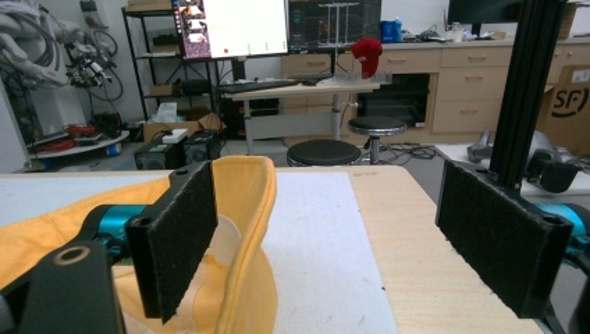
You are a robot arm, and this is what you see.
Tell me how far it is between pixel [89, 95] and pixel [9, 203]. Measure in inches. about 138.3 in
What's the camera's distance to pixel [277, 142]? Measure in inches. about 117.0 in
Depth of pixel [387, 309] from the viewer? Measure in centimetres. about 22.2 cm
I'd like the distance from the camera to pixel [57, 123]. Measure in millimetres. about 2725 mm
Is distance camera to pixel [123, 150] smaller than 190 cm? no
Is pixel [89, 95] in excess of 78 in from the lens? yes
